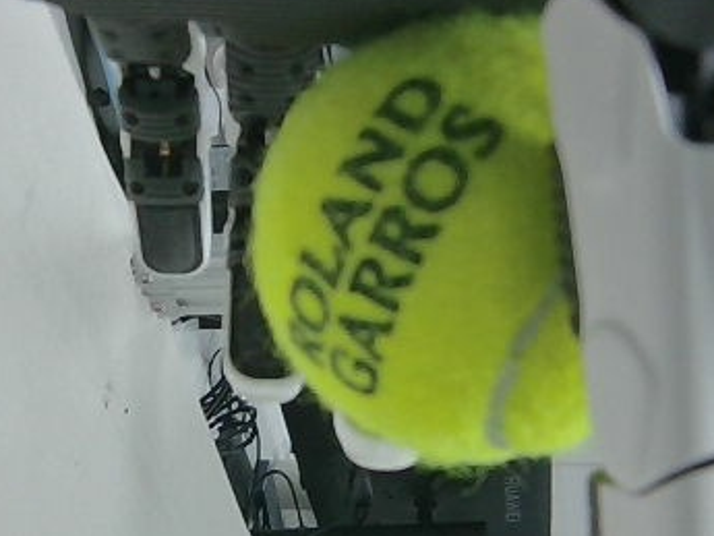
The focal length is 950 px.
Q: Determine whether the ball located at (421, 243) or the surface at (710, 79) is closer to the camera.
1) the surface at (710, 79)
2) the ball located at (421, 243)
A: 1
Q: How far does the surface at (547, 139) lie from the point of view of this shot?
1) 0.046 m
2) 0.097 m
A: 2
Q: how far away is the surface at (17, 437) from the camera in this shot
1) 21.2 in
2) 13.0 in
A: 1
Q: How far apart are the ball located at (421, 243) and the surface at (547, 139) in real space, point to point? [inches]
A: 0.6 in
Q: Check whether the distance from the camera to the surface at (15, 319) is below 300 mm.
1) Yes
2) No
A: 2
